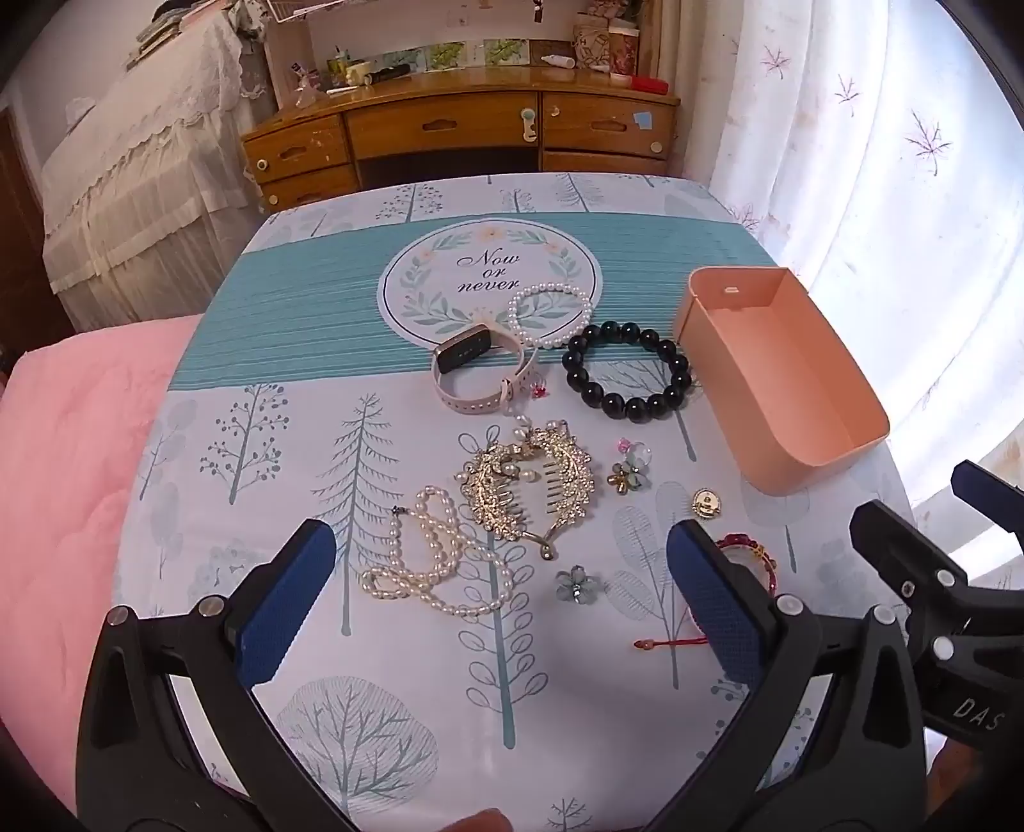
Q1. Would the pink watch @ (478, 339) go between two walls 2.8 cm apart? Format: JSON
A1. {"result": false}

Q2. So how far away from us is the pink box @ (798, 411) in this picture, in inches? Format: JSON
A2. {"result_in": 9.7}

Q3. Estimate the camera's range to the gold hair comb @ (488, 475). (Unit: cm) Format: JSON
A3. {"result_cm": 23.1}

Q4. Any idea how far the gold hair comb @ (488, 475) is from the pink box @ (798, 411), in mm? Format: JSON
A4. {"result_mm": 244}

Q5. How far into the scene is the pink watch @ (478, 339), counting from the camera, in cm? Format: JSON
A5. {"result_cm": 27.5}

